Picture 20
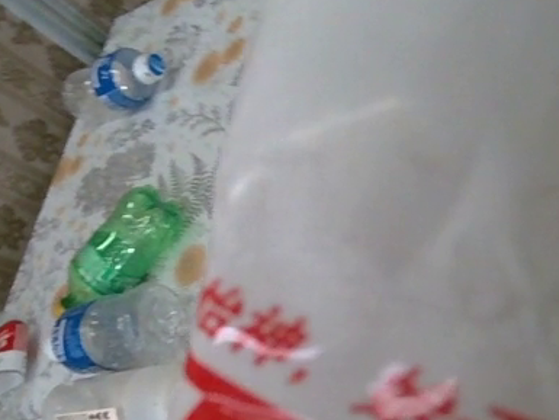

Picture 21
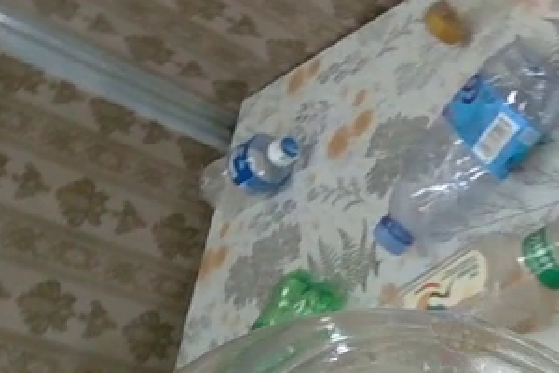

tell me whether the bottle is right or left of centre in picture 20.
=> left
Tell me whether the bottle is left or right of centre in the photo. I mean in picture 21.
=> right
